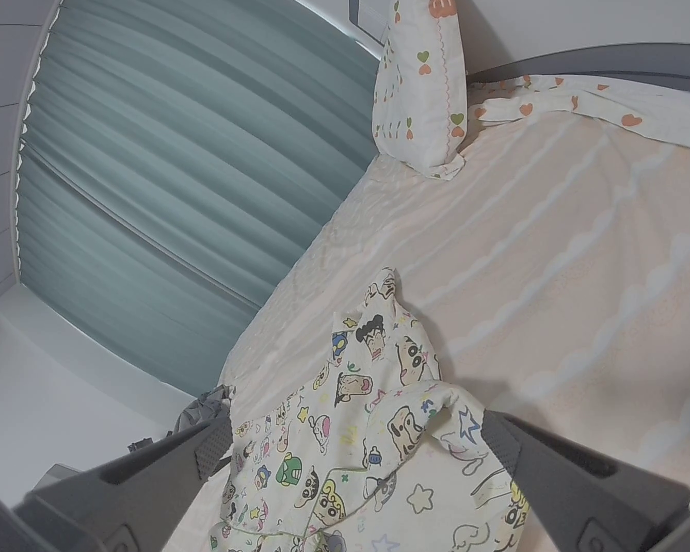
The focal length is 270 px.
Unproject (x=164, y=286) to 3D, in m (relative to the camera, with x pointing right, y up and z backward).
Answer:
(-1.366, -0.066, -1.796)

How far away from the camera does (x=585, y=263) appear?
0.163 metres

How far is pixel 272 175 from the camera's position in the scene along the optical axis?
1.441 meters

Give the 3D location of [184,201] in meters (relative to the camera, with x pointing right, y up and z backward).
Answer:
(-1.000, 0.470, -1.492)

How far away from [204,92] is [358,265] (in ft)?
4.633

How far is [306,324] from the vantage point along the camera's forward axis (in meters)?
0.628

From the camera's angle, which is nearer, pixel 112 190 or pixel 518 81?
pixel 518 81

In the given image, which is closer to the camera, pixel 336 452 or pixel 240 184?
pixel 336 452

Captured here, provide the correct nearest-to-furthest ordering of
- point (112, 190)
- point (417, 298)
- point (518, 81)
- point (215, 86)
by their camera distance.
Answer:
point (417, 298), point (518, 81), point (215, 86), point (112, 190)

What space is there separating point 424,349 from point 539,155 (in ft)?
0.915

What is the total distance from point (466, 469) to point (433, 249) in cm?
27.6

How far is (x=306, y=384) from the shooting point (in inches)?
16.59

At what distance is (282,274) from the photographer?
69.42 inches

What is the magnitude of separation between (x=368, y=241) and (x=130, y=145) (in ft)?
5.639

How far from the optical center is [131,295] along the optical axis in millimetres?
1841

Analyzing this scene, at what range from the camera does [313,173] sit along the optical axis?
4.735 feet

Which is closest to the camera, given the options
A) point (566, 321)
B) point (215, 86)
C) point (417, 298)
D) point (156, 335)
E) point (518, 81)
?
point (566, 321)

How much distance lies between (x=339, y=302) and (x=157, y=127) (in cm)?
160.1

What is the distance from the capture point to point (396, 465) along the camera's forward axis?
0.188m

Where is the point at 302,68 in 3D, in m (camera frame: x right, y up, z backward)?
(-0.223, 1.071, -1.169)

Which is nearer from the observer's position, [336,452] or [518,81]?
[336,452]

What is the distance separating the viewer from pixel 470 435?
5.53 inches

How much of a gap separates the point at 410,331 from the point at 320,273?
559 mm
